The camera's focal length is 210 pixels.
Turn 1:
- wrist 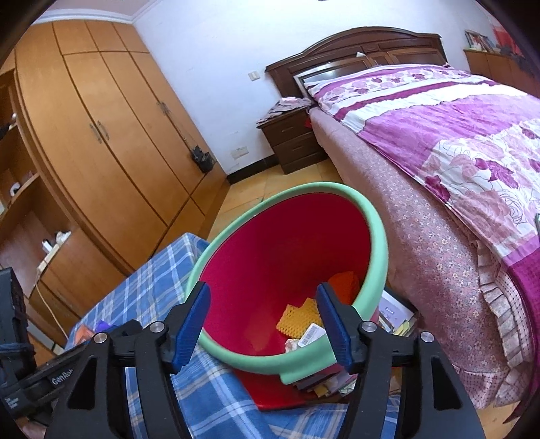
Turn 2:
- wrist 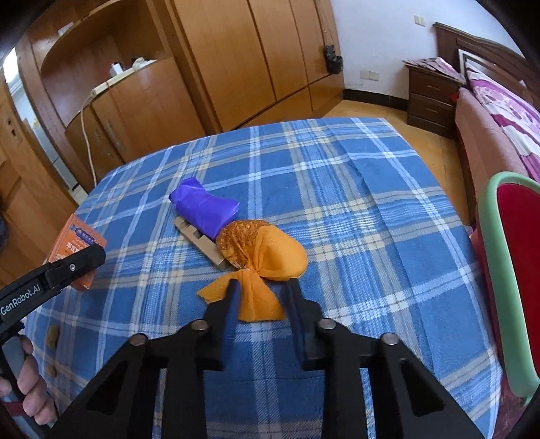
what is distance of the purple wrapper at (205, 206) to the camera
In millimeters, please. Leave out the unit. 167
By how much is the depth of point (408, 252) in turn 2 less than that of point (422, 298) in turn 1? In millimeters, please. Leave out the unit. 149
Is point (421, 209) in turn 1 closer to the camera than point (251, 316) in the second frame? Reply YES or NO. NO
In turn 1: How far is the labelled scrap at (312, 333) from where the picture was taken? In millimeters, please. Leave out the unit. 317
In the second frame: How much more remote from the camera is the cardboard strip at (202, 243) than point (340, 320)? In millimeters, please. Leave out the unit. 49
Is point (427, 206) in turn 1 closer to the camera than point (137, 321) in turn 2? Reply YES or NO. NO
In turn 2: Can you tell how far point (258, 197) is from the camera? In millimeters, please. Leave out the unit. 191
